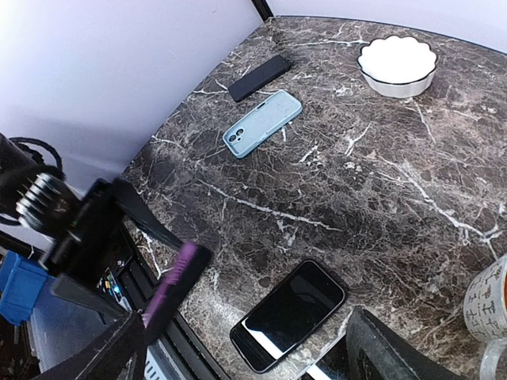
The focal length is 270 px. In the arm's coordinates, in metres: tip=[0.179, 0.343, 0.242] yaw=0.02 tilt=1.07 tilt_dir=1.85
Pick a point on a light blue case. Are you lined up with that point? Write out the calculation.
Light blue case: pixel (280, 107)
Going straight down, the gripper lands at: (335, 334)
Error right in the picture ≈ -0.038 m
Error up in the picture ≈ 0.385 m
Picture right, in the arm's axes = (cos(yaw), sin(yaw)) = (cos(0.02), sin(0.02)) = (1.000, 0.020)
Picture up, in the arm's axes = (-sin(yaw), cos(yaw)) = (-0.020, 1.000)
Move = error right * picture right + error up * picture up = -0.038 * (1.000, 0.020) + 0.385 * (-0.020, 1.000) = (-0.046, 0.384) m
New position = tip + move = (0.179, 0.343) + (-0.046, 0.384) = (0.133, 0.727) m
Distance to move = sqrt((-0.046)^2 + 0.384^2) = 0.387 m
Lined up (within 0.02 m)? 0.387 >= 0.02, so no
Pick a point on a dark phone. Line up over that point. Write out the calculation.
Dark phone: pixel (299, 304)
Going straight down, the gripper lands at: (335, 334)
Error right in the picture ≈ -0.038 m
Error up in the picture ≈ 0.041 m
Picture right, in the arm's axes = (cos(yaw), sin(yaw)) = (cos(0.02), sin(0.02)) = (1.000, 0.020)
Picture up, in the arm's axes = (-sin(yaw), cos(yaw)) = (-0.020, 1.000)
Move = error right * picture right + error up * picture up = -0.038 * (1.000, 0.020) + 0.041 * (-0.020, 1.000) = (-0.039, 0.040) m
New position = tip + move = (0.179, 0.343) + (-0.039, 0.040) = (0.140, 0.383) m
Distance to move = sqrt((-0.039)^2 + 0.040^2) = 0.056 m
Lined up before the move (within 0.02 m)? 0.056 >= 0.02, so no
